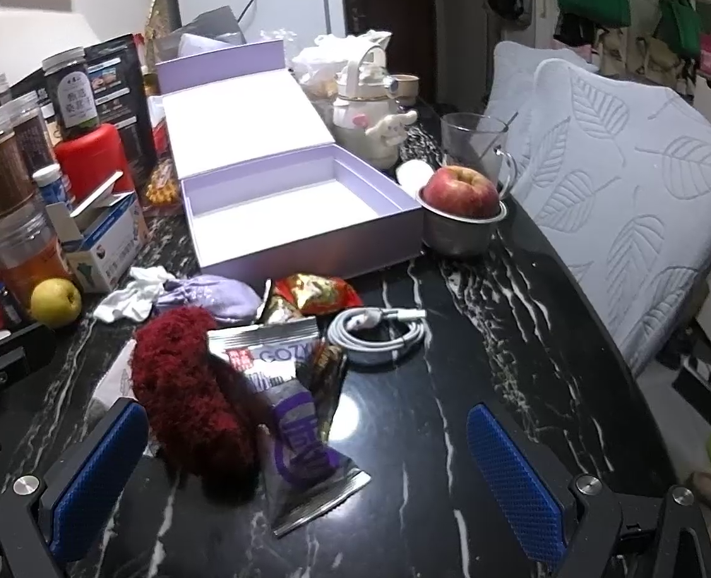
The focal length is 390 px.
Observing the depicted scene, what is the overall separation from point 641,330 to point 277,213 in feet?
1.594

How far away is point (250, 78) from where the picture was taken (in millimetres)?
570

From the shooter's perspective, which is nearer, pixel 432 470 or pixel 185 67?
pixel 432 470

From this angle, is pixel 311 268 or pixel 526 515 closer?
pixel 526 515

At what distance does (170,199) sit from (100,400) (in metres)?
0.346

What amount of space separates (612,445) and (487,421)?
211mm

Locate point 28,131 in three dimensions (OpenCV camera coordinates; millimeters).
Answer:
(-352, -176, 288)

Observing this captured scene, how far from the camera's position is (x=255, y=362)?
205 mm

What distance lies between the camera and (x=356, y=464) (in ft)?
0.761

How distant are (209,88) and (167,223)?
9.87 inches

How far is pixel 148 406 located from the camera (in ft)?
0.601

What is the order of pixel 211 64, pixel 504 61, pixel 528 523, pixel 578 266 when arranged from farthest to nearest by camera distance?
pixel 504 61, pixel 211 64, pixel 578 266, pixel 528 523

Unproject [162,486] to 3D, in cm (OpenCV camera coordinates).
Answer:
(-12.4, 13.3, 21.1)

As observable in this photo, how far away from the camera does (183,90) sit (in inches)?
21.14

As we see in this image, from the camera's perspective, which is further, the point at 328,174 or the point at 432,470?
the point at 328,174

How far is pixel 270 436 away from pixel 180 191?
1.290 ft

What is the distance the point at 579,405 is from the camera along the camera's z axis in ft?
0.839

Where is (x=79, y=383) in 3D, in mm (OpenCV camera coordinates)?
(-239, 85, 272)

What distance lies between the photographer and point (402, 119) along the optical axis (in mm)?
516

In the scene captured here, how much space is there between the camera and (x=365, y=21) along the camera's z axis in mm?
3167

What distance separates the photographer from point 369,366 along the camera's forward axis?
0.295 m

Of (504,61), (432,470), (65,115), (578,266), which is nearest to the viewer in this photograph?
(432,470)

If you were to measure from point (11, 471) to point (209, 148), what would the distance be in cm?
45.6
